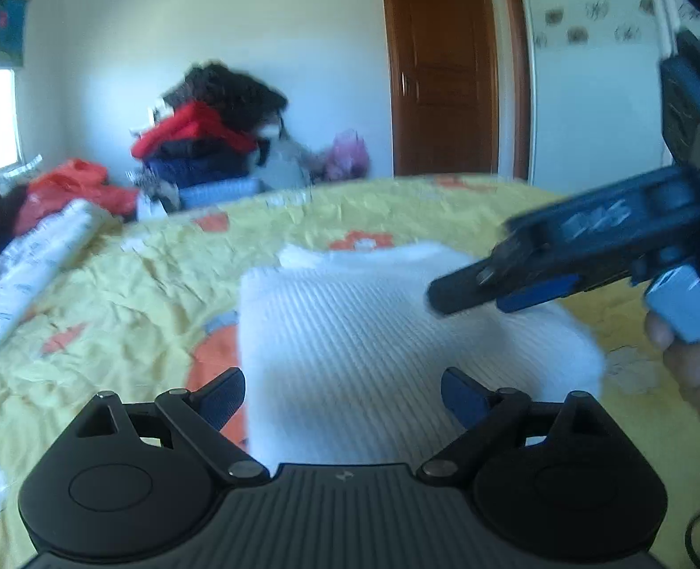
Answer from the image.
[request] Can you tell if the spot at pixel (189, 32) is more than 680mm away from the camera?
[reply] Yes
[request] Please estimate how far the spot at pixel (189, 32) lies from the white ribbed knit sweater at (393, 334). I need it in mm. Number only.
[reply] 2600
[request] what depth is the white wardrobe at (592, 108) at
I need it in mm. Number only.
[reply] 843
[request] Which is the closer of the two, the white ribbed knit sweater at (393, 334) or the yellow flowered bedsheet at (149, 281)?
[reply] white ribbed knit sweater
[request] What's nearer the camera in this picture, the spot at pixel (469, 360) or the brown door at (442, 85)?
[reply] spot at pixel (469, 360)
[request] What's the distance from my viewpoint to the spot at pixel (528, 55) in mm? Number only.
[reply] 1058
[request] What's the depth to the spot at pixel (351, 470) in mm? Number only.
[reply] 60
